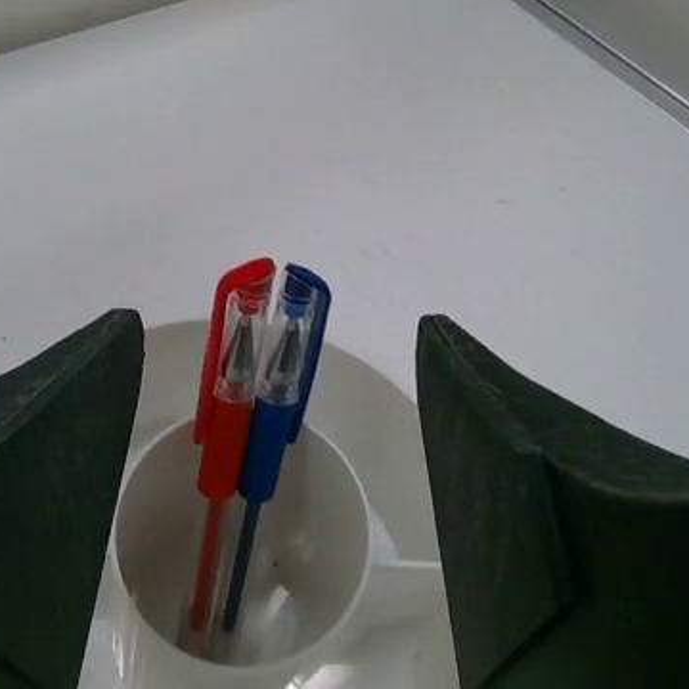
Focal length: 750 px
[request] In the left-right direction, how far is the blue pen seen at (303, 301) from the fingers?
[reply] Right by 6 mm.
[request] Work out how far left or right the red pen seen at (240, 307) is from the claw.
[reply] Left by 9 mm.
